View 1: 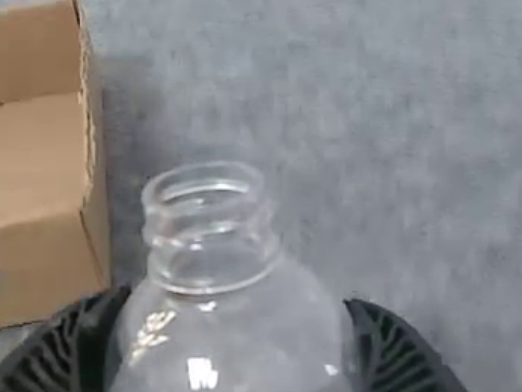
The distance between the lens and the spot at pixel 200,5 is 42 cm.
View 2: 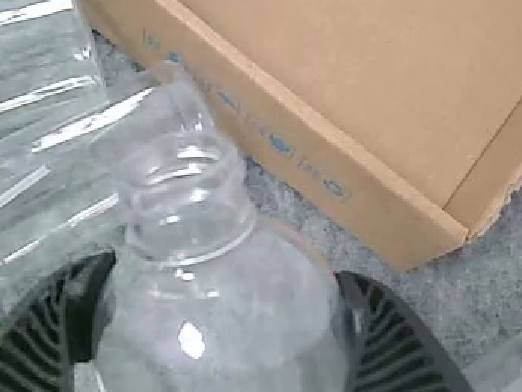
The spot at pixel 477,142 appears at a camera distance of 27 cm.
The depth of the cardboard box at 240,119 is 23 cm.
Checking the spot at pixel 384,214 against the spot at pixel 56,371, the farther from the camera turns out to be the spot at pixel 384,214.
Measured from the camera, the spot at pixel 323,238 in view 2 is 25 cm away.
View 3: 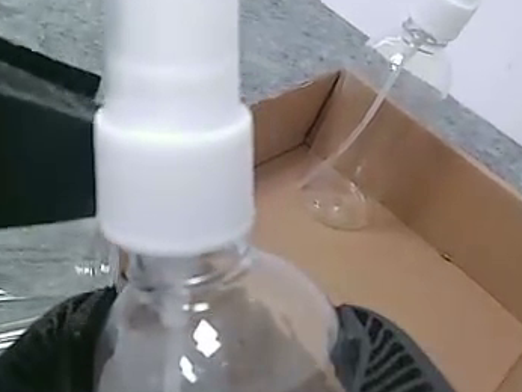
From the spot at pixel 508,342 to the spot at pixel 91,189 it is 27 cm.
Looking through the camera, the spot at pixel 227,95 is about 9 cm away.
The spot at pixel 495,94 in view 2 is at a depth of 28 cm.
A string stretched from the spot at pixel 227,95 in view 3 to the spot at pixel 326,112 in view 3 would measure 27 cm.
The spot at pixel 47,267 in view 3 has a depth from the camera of 26 cm.
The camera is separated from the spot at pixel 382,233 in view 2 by 23 cm.
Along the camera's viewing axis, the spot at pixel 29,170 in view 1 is 31 cm out.
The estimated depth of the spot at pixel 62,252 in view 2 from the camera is 23 cm.
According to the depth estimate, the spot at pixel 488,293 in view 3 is 35 cm from the camera.
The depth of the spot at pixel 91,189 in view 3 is 11 cm.
